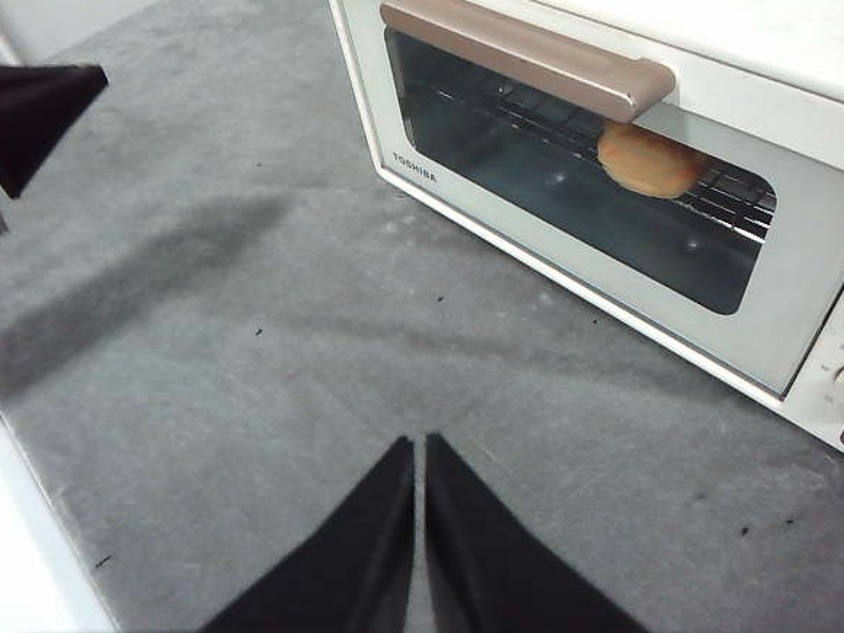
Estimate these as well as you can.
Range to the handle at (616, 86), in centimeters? 23.2 cm
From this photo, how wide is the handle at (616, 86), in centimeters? 2.4 cm
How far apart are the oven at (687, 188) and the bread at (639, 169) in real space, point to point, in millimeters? 26 mm
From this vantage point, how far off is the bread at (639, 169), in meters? 0.311 m
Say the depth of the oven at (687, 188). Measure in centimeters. 29.5 cm
